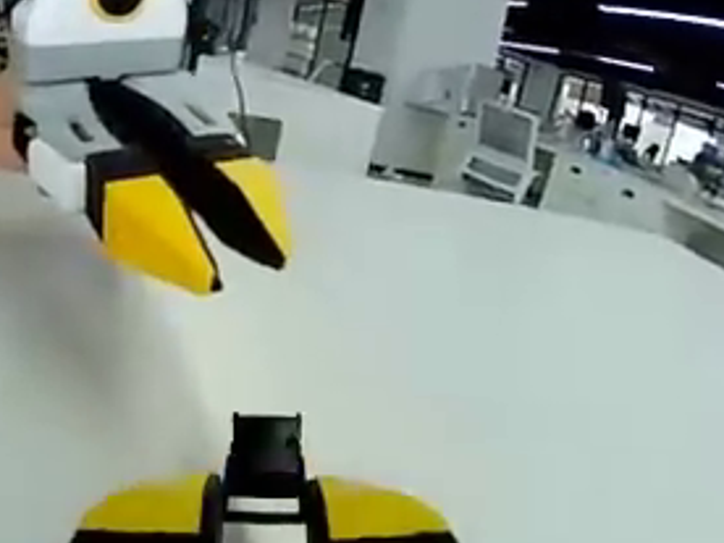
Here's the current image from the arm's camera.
Need to know how much deeper the point at <546, 38> is than the point at <358, 344>.
Answer: 5337 mm
how far is it the point at <439, 360> to the point at <326, 392>
Answer: 75 mm
I'm checking: the point at <439, 360> further than 570 mm from the camera? Reply YES or NO.
Answer: NO
Roughly how far is the point at <546, 38> from the point at <607, 525> in the actual scene?
Answer: 6385 mm
Measure the point at <11, 394> to the point at <352, 6>, straight line.
Answer: 6054 mm
